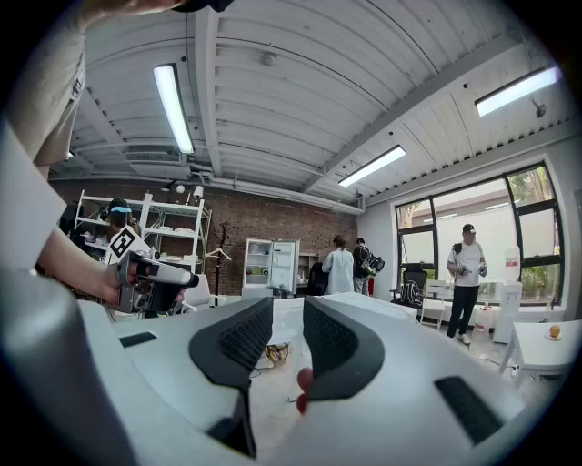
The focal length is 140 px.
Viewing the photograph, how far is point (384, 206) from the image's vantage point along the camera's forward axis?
325.3 cm

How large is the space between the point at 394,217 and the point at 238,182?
3774 mm

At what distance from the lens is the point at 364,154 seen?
1.975 m

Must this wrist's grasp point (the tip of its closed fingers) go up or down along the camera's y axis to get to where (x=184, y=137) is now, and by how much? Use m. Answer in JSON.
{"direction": "up", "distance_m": 1.179}

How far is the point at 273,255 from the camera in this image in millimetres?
2357

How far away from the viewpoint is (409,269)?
7.331ft

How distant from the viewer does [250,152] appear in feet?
7.148

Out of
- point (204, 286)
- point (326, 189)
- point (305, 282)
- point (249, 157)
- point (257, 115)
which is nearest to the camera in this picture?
point (257, 115)

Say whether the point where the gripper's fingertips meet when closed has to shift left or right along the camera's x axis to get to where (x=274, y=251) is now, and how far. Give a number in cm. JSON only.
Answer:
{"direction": "left", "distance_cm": 28.9}

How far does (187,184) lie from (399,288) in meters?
5.484

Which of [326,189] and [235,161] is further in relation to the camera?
[326,189]

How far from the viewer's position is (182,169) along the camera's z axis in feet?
6.858

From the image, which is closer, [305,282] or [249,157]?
[249,157]

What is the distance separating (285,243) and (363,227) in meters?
2.818

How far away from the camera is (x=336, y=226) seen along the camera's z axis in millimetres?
3758

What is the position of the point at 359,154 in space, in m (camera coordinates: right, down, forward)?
(1.148, -1.266, 2.001)

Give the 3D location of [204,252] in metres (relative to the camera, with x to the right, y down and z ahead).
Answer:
(-1.702, 0.448, 2.409)

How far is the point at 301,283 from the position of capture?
2.796 m

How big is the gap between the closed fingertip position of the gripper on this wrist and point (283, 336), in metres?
0.756

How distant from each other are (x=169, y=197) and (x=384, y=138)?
3914 mm

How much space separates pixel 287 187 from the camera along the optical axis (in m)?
3.453

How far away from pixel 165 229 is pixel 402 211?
5.068m

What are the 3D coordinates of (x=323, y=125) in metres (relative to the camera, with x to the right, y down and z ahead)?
(0.427, -1.394, 1.550)

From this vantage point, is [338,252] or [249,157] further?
[249,157]

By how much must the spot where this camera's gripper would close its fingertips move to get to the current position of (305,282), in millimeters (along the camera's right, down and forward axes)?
(304, 1082, 2720)

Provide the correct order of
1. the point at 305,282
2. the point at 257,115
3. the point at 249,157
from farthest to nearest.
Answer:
1. the point at 305,282
2. the point at 249,157
3. the point at 257,115

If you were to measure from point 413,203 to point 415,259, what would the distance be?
4.478 ft
